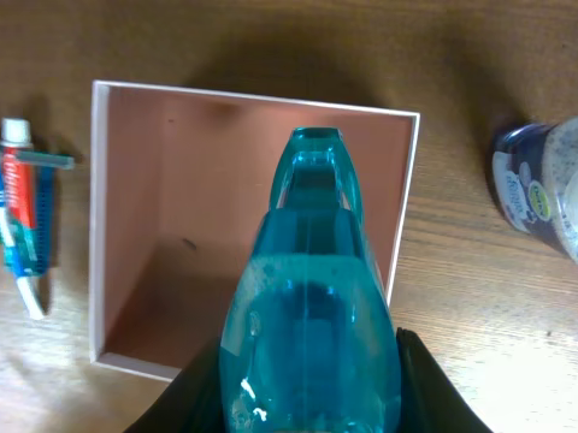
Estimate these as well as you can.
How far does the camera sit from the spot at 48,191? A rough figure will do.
35 cm
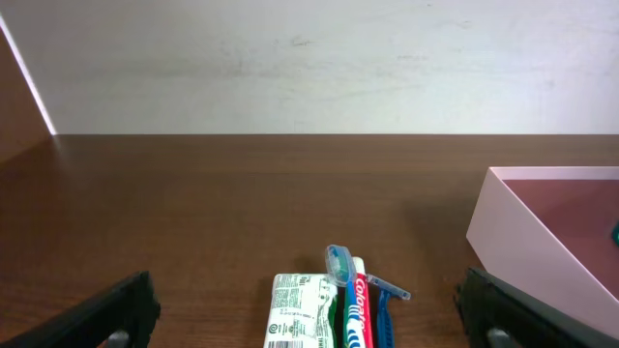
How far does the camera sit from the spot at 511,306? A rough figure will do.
7 cm
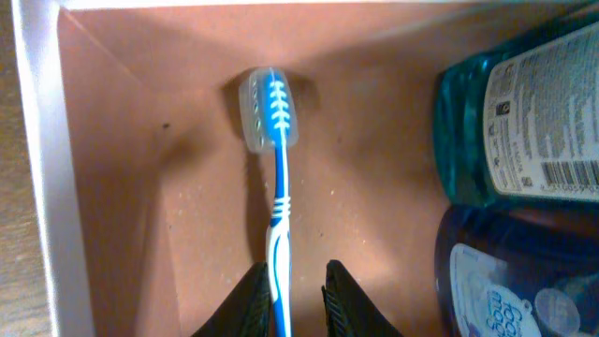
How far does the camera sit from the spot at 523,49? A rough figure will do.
12 cm
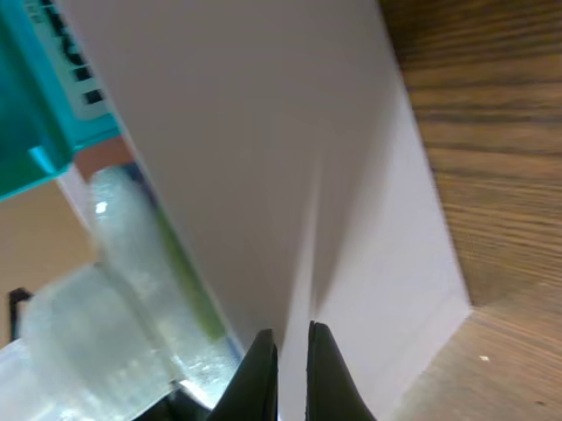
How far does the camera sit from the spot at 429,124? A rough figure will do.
13 cm
